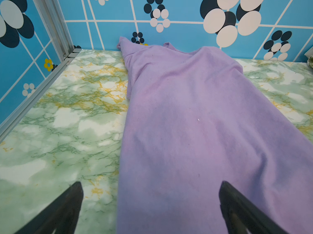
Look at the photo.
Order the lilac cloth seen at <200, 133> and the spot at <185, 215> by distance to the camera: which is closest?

the spot at <185, 215>

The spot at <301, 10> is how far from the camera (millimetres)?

approximately 350 mm

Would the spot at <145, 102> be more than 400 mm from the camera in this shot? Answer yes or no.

no

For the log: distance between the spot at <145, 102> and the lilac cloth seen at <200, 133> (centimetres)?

approximately 10.1 cm

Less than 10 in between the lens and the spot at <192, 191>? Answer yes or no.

yes

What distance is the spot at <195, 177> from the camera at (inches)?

approximately 6.5 in

